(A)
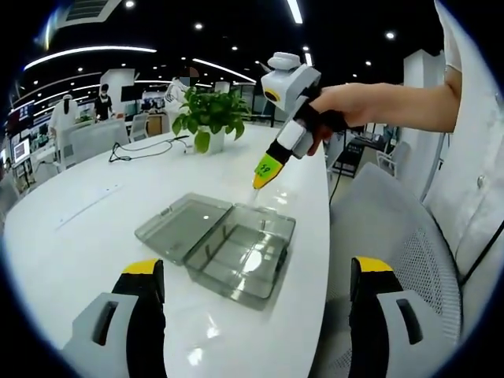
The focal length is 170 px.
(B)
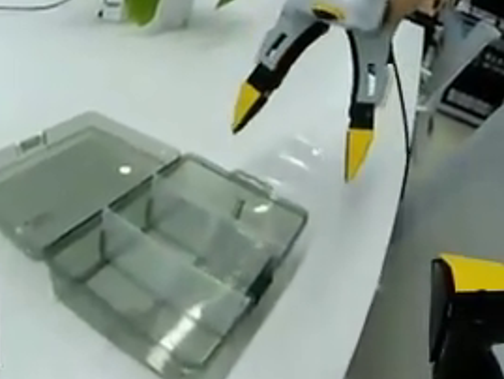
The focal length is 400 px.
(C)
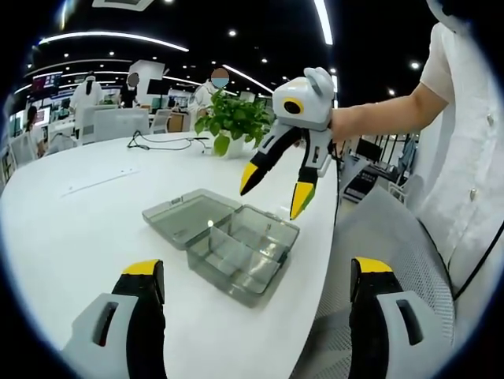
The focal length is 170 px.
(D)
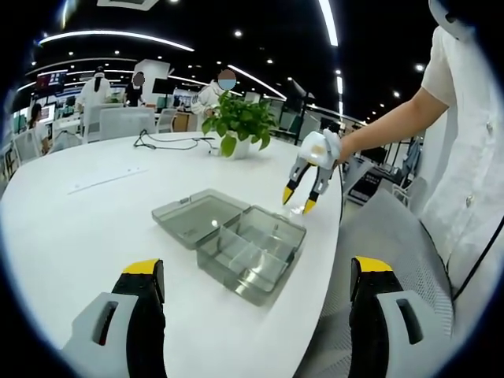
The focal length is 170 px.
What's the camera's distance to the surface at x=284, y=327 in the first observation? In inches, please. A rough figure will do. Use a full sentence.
Judging by eye, the surface at x=284, y=327 in the first observation is 6 in from the camera.
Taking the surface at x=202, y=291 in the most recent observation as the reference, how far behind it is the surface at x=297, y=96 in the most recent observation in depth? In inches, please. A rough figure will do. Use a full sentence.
Relative to the camera, the surface at x=297, y=96 in the most recent observation is deeper than the surface at x=202, y=291 in the most recent observation by 69 in.
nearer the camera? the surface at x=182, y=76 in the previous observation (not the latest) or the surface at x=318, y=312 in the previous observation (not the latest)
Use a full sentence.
Out of the surface at x=182, y=76 in the previous observation (not the latest) and the surface at x=318, y=312 in the previous observation (not the latest), closest to the camera is the surface at x=318, y=312 in the previous observation (not the latest).
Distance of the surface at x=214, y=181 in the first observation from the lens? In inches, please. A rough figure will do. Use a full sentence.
The surface at x=214, y=181 in the first observation lies at roughly 19 in from the camera.
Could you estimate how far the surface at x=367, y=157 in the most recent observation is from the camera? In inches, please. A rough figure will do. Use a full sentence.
The surface at x=367, y=157 in the most recent observation is at a depth of 110 in.
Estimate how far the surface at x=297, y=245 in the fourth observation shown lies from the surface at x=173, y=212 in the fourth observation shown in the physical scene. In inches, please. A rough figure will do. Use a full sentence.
The distance from the surface at x=173, y=212 in the fourth observation shown to the surface at x=297, y=245 in the fourth observation shown is 9 in.
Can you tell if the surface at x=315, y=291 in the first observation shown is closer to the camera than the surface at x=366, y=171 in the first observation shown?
yes
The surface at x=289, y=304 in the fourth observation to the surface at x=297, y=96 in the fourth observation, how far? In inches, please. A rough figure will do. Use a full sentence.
The direct distance between the surface at x=289, y=304 in the fourth observation and the surface at x=297, y=96 in the fourth observation works out to 90 in.
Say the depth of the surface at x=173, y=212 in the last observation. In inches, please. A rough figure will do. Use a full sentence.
The surface at x=173, y=212 in the last observation lies at roughly 11 in from the camera.
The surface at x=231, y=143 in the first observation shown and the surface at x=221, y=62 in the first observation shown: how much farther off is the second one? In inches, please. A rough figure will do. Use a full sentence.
The difference in camera distance, the surface at x=221, y=62 in the first observation shown minus the surface at x=231, y=143 in the first observation shown, is 120 in.
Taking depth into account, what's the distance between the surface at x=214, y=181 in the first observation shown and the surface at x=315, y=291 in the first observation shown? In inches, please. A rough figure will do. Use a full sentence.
The distance separating the surface at x=214, y=181 in the first observation shown and the surface at x=315, y=291 in the first observation shown is roughly 15 in.
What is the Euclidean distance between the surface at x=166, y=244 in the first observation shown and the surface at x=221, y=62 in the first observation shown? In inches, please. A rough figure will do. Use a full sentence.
As the crow flies, the surface at x=166, y=244 in the first observation shown to the surface at x=221, y=62 in the first observation shown is 217 in.
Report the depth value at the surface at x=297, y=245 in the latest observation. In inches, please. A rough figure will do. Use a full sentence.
Relative to the camera, the surface at x=297, y=245 in the latest observation sits at a depth of 9 in.
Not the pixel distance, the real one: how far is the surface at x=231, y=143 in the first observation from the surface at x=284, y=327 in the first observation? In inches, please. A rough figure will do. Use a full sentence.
Measured point to point, the surface at x=231, y=143 in the first observation and the surface at x=284, y=327 in the first observation are 35 in apart.
